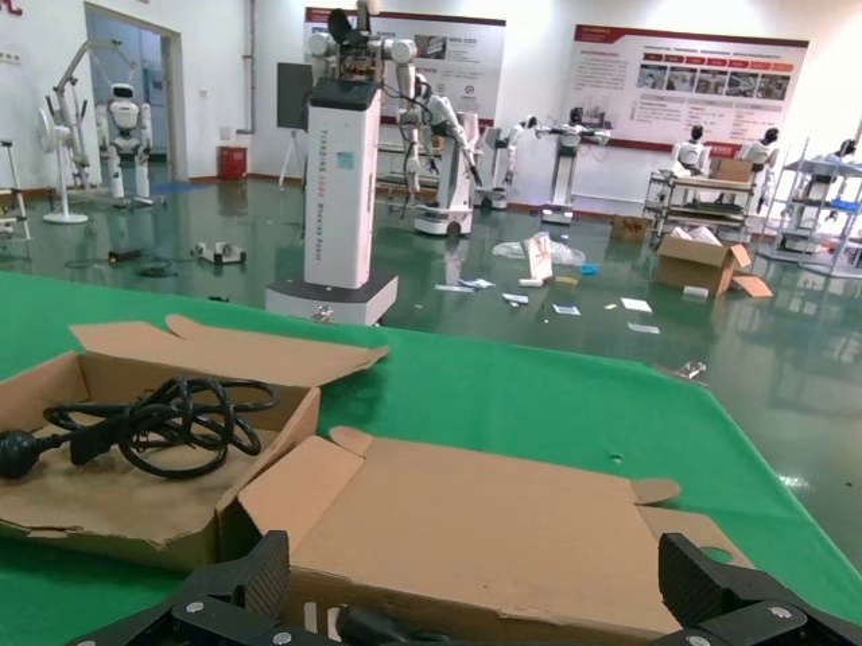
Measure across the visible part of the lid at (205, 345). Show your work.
Actual span ≈ 31.2 cm
Edge pixels: (73, 325), (358, 370)
Apparent span = √((358 − 73)² + (370 − 325)²) = 289 px
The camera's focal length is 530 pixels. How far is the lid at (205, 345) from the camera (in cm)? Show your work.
Distance = focal length × actual span / apparent span = 530 × 31.2 / 289 = 57.2 cm
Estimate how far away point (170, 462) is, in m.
0.445
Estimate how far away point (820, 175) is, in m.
5.365
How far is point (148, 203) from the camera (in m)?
5.576
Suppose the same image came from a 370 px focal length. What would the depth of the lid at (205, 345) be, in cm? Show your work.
Distance = focal length × actual span / apparent span = 370 × 31.2 / 289 = 39.9 cm
